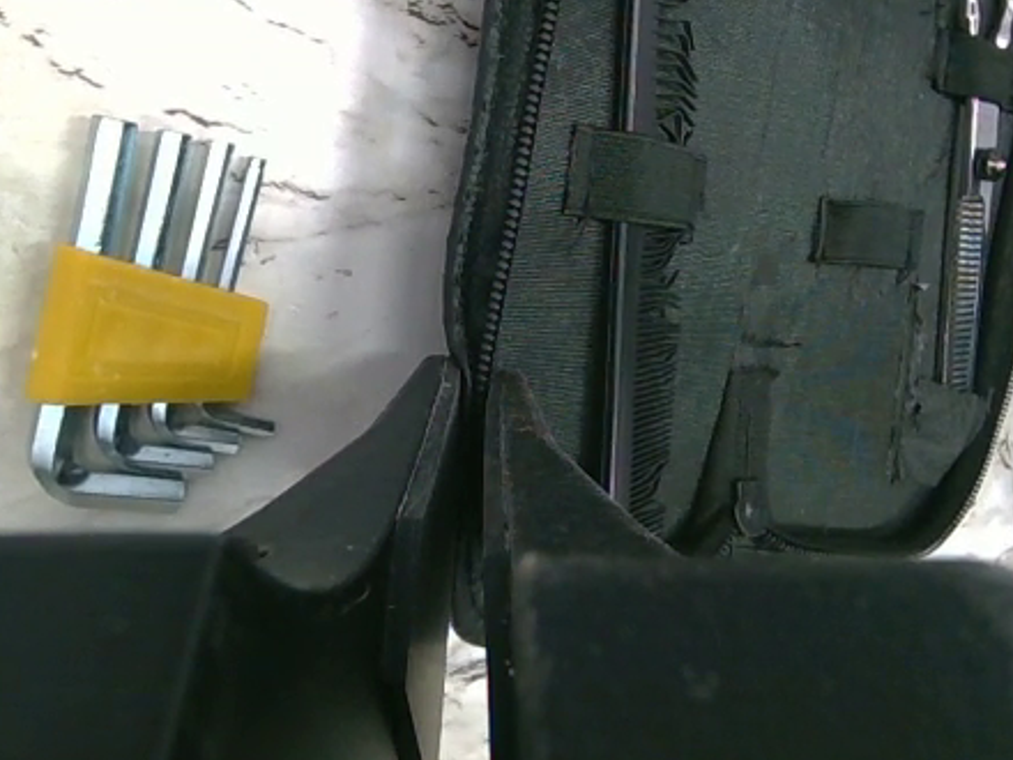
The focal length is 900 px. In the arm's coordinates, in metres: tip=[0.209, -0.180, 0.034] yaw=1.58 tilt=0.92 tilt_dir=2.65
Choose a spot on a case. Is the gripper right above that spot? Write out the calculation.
Case: pixel (800, 63)
Spot straight below the gripper: (406, 370)
Gap right in the image ≈ 0.092 m
Gap up in the image ≈ 0.060 m
Image right, in the arm's axes = (cos(yaw), sin(yaw)) = (cos(1.58), sin(1.58)) = (-0.009, 1.000)
Image up, in the arm's axes = (-sin(yaw), cos(yaw)) = (-1.000, -0.009)
Move = gap right × image right + gap up × image up = 0.092 × (-0.009, 1.000) + 0.060 × (-1.000, -0.009) = (-0.061, 0.091) m
New position = tip + move = (0.209, -0.180) + (-0.061, 0.091) = (0.148, -0.089) m
Length of the move = √((-0.061)² + 0.091²) = 0.110 m
Lined up (within 0.02 m)? 0.110 ≥ 0.02, so no
